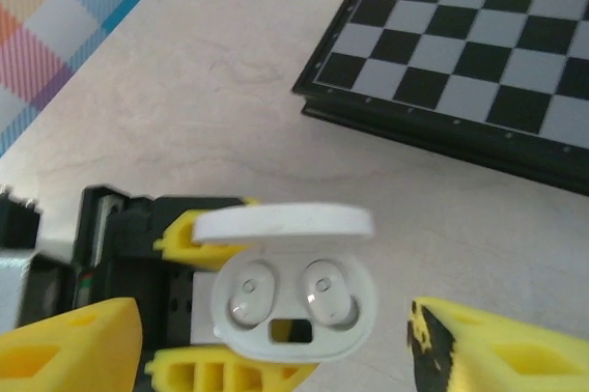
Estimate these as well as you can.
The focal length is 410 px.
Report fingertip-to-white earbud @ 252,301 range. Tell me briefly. About 5.5 centimetres.
